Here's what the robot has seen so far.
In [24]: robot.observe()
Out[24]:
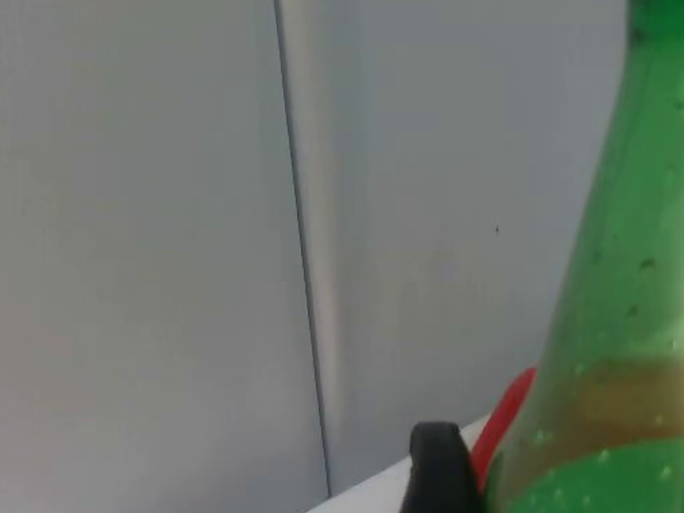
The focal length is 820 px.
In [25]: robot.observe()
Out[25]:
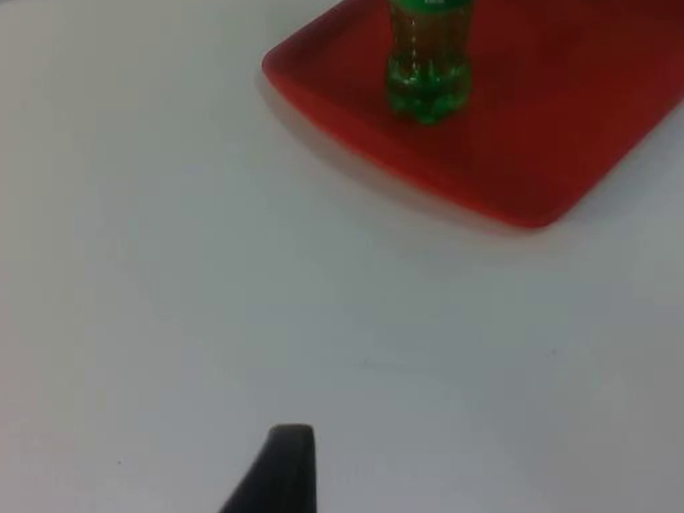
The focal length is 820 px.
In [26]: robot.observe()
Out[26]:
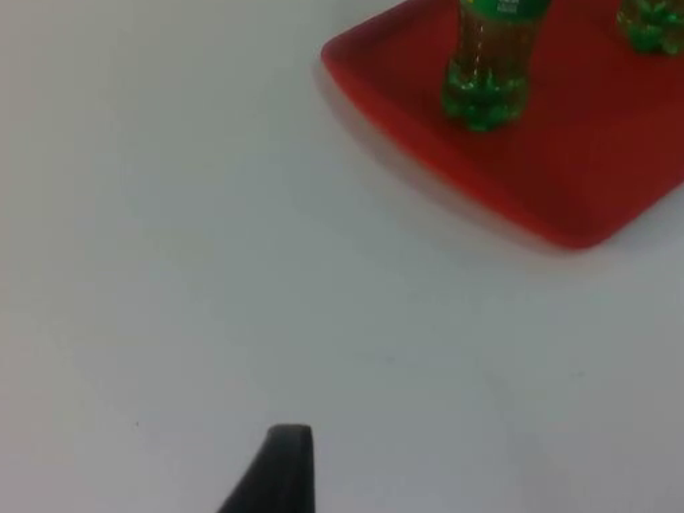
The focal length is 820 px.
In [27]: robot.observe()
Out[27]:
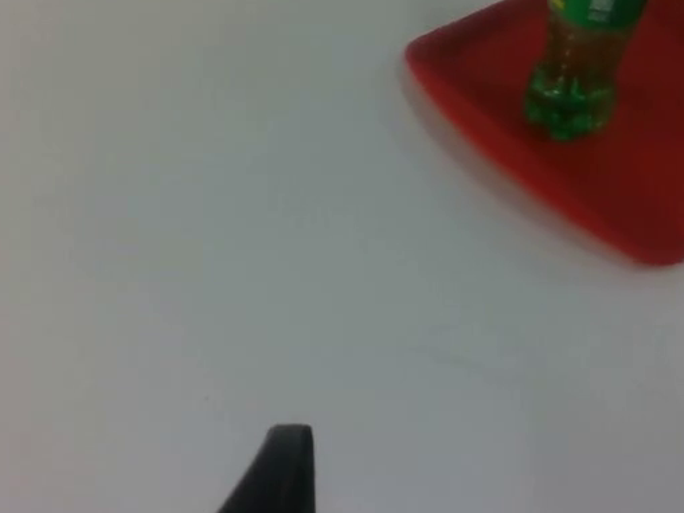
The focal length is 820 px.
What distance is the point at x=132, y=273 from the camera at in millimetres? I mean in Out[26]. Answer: 494
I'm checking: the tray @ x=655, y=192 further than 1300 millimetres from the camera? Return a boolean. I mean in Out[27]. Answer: false
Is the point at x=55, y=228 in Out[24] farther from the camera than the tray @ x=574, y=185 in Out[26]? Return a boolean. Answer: false
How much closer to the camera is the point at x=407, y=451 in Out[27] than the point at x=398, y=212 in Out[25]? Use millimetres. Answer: 104
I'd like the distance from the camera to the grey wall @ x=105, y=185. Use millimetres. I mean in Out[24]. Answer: 278
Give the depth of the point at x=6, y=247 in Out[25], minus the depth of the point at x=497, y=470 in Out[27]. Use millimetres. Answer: 107
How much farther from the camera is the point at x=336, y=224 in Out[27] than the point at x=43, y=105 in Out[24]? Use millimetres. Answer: 266
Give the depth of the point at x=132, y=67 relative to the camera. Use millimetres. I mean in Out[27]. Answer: 619
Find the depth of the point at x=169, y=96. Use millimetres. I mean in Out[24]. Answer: 282
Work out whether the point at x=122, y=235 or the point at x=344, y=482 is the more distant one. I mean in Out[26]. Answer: point at x=122, y=235
